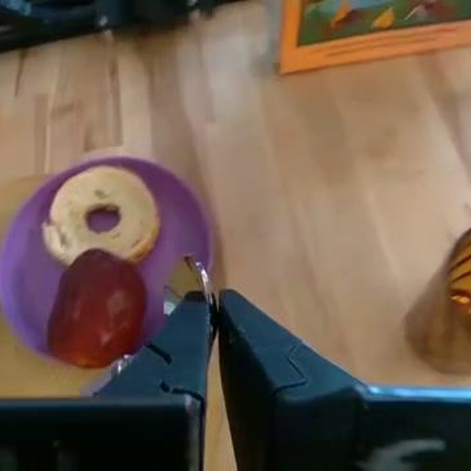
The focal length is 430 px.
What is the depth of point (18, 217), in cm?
39.7
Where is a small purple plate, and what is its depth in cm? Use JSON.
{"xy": [28, 274], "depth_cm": 39.2}
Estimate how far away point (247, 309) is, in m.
0.091
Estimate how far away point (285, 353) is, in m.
0.070
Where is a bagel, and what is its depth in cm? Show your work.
Pixel: (106, 189)
Endpoints: (48, 217), (157, 212)
Size in pixels = √((157 − 48)² + (217 − 212)²) = 109 px
Real size ≈ 10.1 cm
Depth = focal length × real size ÷ size in pixels = 430 × 10.1 ÷ 109 = 39.8 cm
